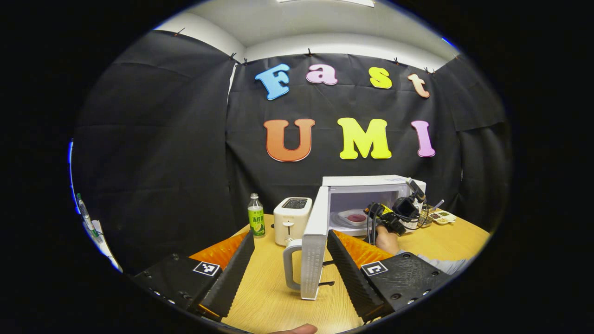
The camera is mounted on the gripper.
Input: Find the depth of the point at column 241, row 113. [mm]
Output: About 853 mm
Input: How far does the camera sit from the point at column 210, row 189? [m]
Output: About 0.718 m
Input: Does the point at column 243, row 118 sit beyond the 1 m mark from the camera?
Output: No
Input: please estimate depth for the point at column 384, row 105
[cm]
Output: About 77.2 cm
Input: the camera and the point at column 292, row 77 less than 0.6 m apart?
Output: No
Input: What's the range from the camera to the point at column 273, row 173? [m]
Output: About 0.837 m
